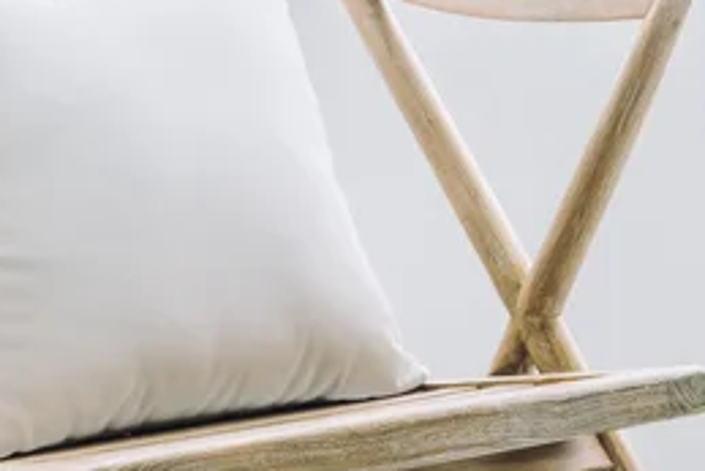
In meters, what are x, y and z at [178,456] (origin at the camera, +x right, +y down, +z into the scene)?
(-0.08, 0.09, 0.83)

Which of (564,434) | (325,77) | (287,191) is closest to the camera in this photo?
(564,434)

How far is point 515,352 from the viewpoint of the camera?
1176mm

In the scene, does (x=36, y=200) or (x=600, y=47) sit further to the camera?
(x=600, y=47)

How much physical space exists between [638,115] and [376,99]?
1.98 ft

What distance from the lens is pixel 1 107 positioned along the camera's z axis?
1081mm

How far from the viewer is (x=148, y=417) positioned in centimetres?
108

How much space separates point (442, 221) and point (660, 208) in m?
0.19

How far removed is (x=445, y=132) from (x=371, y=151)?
1.44 feet

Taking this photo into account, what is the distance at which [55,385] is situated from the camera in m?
1.04

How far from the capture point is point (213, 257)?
43.2 inches

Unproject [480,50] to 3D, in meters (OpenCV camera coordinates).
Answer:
(0.11, -0.16, 1.66)

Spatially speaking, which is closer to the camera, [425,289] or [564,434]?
[564,434]

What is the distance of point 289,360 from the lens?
3.66 feet

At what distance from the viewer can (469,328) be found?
5.55 feet

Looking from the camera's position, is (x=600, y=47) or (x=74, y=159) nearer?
(x=74, y=159)

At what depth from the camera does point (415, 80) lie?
1260 mm

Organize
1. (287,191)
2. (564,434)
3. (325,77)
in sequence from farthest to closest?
1. (325,77)
2. (287,191)
3. (564,434)

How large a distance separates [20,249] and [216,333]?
4.7 inches

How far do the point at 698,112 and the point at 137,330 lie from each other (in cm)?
76

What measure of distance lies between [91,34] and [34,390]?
0.23 meters

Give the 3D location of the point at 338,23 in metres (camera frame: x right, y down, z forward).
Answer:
(-0.01, -0.18, 1.65)

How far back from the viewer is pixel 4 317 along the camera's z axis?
41.1 inches
